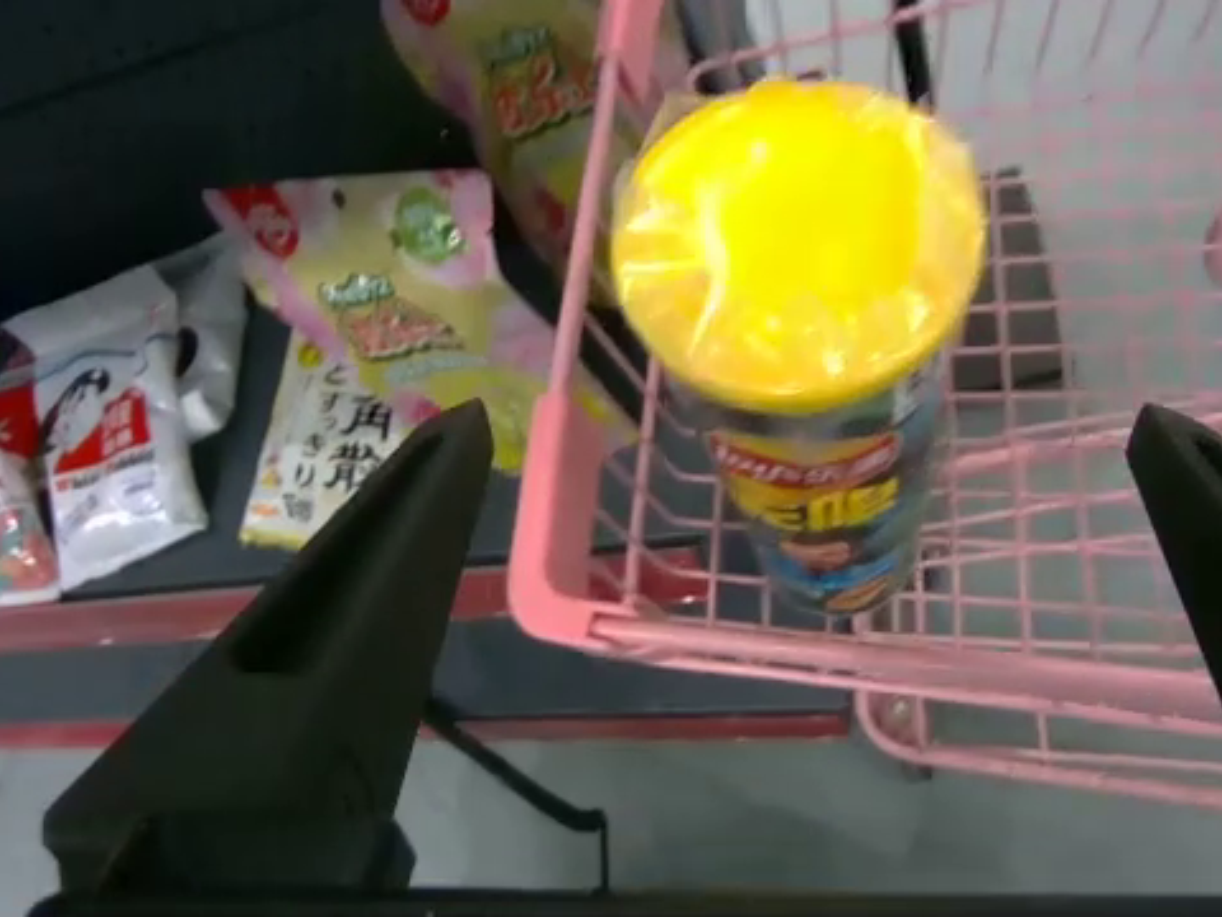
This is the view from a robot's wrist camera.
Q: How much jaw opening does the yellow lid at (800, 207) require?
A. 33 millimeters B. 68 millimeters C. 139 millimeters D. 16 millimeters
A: B
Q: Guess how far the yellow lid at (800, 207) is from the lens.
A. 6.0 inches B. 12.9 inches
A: A
